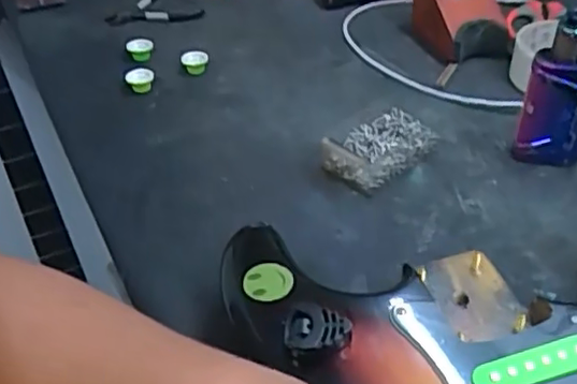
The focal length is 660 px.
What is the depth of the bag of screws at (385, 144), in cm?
53.2
